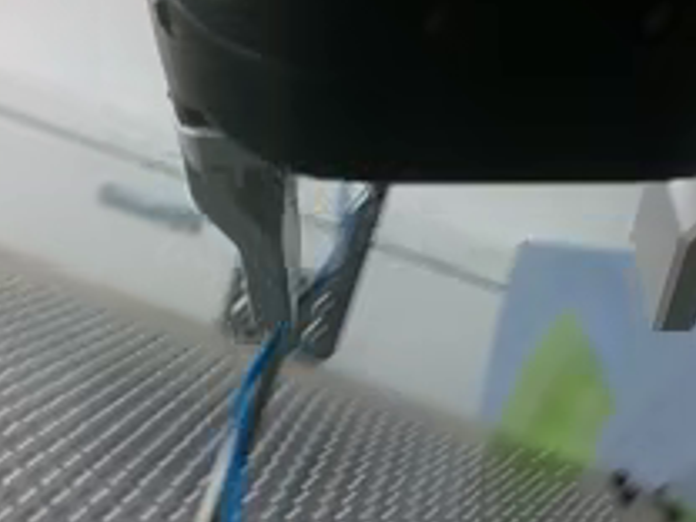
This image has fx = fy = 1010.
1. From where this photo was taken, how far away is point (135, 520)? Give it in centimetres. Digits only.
38.4
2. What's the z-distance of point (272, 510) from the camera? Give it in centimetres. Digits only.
43.3
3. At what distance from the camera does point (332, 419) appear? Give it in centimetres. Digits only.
57.5
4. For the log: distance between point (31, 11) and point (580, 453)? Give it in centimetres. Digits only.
100.5
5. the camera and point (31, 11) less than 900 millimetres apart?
no
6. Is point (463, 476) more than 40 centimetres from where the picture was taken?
yes
